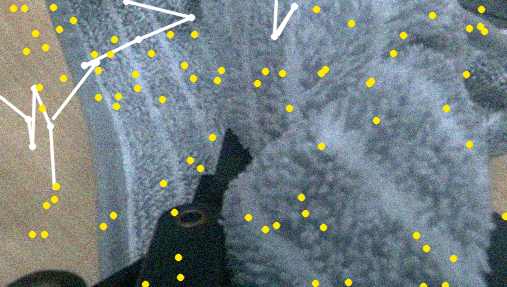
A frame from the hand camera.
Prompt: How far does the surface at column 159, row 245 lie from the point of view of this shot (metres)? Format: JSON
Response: {"result_m": 0.071}

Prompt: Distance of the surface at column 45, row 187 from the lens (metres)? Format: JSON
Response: {"result_m": 0.209}

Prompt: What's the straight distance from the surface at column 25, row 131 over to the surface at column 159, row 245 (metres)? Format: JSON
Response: {"result_m": 0.184}

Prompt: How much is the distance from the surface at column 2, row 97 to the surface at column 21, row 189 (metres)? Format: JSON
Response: {"result_m": 0.056}

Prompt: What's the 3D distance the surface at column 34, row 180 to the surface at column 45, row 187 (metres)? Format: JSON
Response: {"result_m": 0.008}

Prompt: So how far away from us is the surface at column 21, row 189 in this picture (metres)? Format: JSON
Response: {"result_m": 0.209}

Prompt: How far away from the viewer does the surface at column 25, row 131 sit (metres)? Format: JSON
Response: {"result_m": 0.220}

